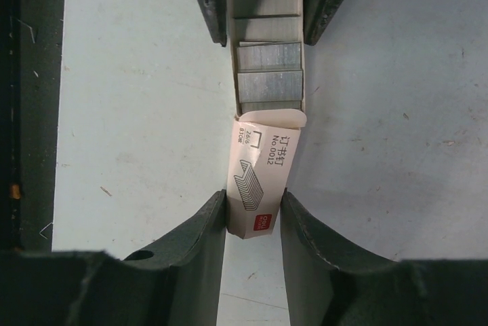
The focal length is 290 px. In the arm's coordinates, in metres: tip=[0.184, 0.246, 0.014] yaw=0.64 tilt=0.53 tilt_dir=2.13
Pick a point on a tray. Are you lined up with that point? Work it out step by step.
Tray: at (268, 30)
Where the gripper would land: (252, 196)
Offset right in the image: about 0.006 m
Offset up in the image: about 0.077 m
Image right, in the arm's axes = (cos(yaw), sin(yaw)) = (cos(0.64), sin(0.64)) = (0.802, 0.597)
Image up, in the arm's axes = (-sin(yaw), cos(yaw)) = (-0.597, 0.802)
Move = offset right * image right + offset up * image up = 0.006 * (0.802, 0.597) + 0.077 * (-0.597, 0.802) = (-0.041, 0.065) m
Goal = tip + move = (0.184, 0.246) + (-0.041, 0.065) = (0.143, 0.311) m
Length of the move = sqrt((-0.041)^2 + 0.065^2) = 0.077 m
Lined up (within 0.02 m)? 0.077 >= 0.02, so no
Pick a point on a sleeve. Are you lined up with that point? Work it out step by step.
Sleeve: at (262, 173)
Where the gripper would land: (252, 196)
Offset right in the image: about 0.004 m
Offset up in the image: about 0.020 m
Image right, in the arm's axes = (cos(yaw), sin(yaw)) = (cos(0.64), sin(0.64)) = (0.802, 0.597)
Image up, in the arm's axes = (-sin(yaw), cos(yaw)) = (-0.597, 0.802)
Move = offset right * image right + offset up * image up = 0.004 * (0.802, 0.597) + 0.020 * (-0.597, 0.802) = (-0.009, 0.018) m
Goal = tip + move = (0.184, 0.246) + (-0.009, 0.018) = (0.175, 0.264) m
Length of the move = sqrt((-0.009)^2 + 0.018^2) = 0.02012 m
Lined up (within 0.02 m)? 0.02012 >= 0.02, so no
